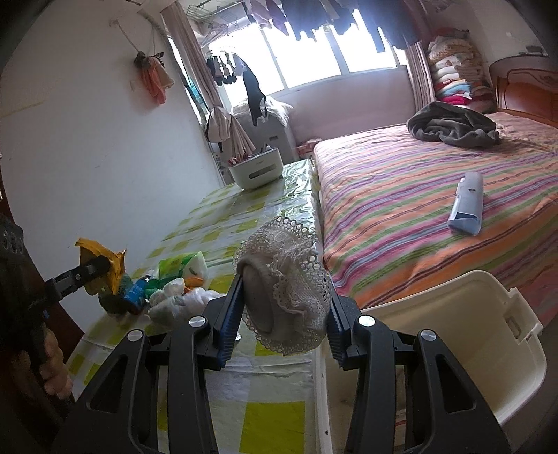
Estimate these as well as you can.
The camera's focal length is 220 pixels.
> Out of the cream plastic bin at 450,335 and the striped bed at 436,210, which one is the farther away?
the striped bed
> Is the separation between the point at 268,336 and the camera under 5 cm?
nope
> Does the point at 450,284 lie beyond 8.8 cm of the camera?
yep
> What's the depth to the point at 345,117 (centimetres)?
226.1 cm
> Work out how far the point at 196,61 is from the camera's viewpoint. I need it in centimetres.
130.2 cm
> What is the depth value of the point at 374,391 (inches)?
1.7 in
